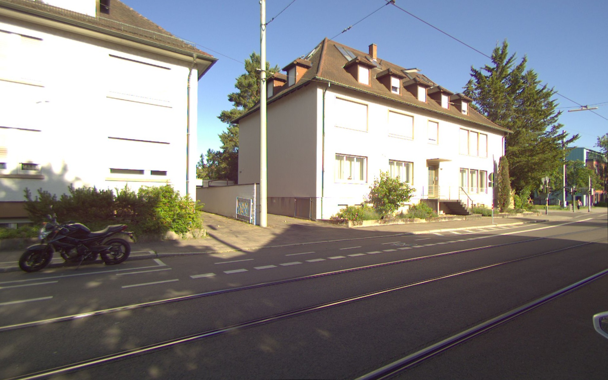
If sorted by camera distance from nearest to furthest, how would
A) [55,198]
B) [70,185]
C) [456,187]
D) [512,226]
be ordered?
[70,185], [55,198], [512,226], [456,187]

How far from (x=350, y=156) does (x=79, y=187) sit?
44.9 ft

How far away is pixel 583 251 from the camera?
28.3 feet

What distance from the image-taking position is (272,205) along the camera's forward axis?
20986 mm

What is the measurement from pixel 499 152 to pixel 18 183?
32295 millimetres

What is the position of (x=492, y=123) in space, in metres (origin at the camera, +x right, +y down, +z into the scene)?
(17.74, -6.34, 29.70)

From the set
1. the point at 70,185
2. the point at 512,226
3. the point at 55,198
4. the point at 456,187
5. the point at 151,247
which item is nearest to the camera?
the point at 151,247

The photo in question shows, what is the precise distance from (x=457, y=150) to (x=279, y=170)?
14934 millimetres

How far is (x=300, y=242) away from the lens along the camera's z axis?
11038 mm

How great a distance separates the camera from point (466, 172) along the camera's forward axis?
85.3ft

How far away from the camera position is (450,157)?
24.6 metres

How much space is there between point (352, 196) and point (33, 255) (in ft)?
48.6

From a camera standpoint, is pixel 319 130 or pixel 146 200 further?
pixel 319 130

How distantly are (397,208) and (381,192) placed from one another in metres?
2.03

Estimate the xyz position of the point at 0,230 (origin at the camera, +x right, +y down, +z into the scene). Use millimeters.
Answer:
(-8386, 1005, 8537)

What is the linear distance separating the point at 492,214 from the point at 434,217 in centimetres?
786

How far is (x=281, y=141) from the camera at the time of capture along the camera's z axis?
19891 mm

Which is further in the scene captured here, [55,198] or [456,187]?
[456,187]

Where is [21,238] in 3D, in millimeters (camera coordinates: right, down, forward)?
(-7957, 1254, 8709)

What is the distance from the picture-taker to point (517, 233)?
523 inches

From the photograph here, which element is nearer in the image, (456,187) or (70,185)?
(70,185)

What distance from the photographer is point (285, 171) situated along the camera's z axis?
19518mm

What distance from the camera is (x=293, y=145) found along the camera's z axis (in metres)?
18.8
